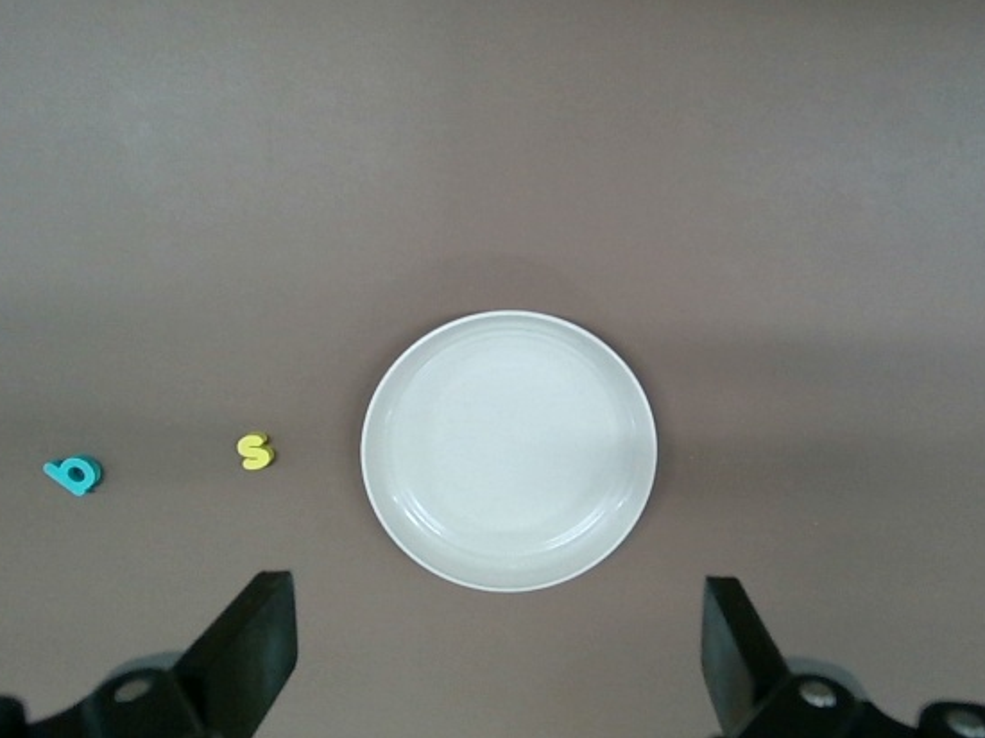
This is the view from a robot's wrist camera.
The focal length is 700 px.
the plate_width (centimeters)	19.7
